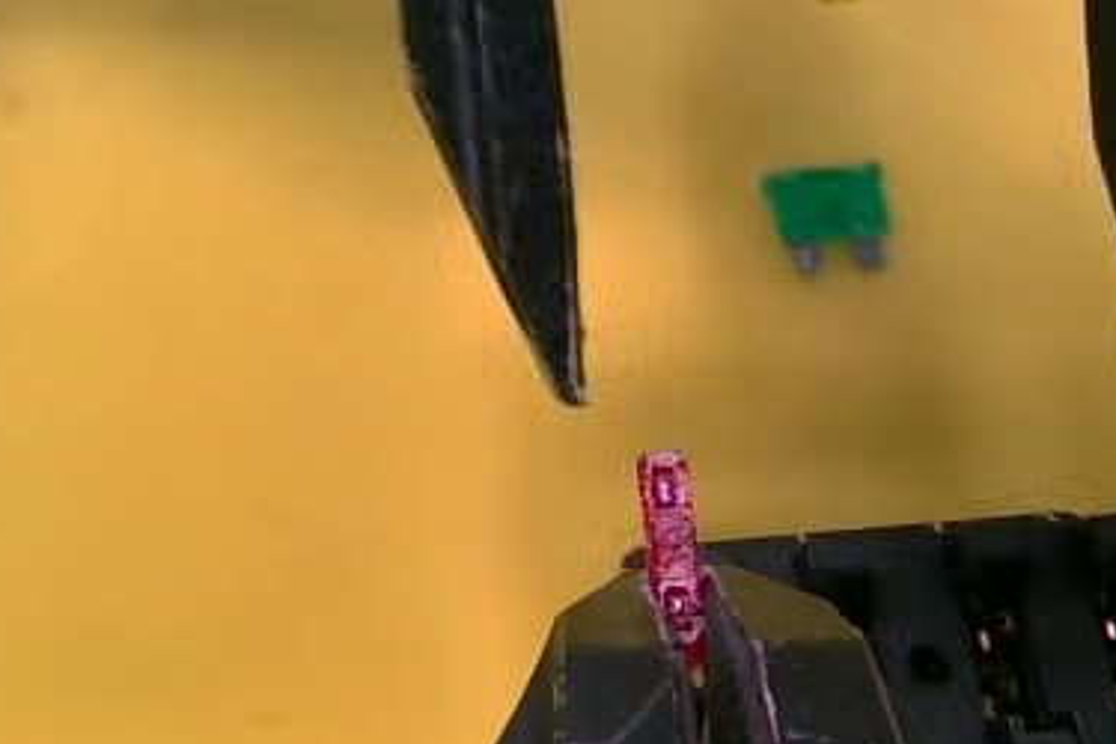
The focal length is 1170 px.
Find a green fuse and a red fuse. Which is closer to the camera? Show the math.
Green fuse: pixel (825, 206), depth ≈ 18.8 cm
Red fuse: pixel (674, 563), depth ≈ 10.5 cm
Compare the depths: 10.5 < 18.8
Closer to the camera: red fuse
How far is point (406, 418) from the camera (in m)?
0.174
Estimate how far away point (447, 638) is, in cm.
15.9
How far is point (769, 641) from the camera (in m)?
0.081
